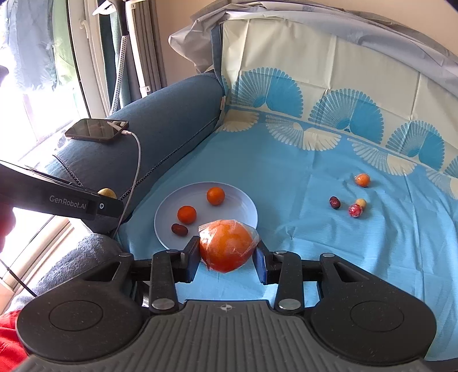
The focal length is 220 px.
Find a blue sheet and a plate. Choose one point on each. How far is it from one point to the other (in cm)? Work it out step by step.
Blue sheet: pixel (403, 239), depth ≈ 35.4 cm
Plate: pixel (237, 205), depth ≈ 45.0 cm
Difference across the image ≈ 38.3 cm
Depth difference = 45.0 - 35.4 = 9.6 cm
Distance = sqrt(difference across the image^2 + depth difference^2) = sqrt(38.3^2 + 9.6^2) = 39.5 cm
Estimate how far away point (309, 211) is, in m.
0.44
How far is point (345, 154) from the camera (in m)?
0.59
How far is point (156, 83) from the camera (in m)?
1.01
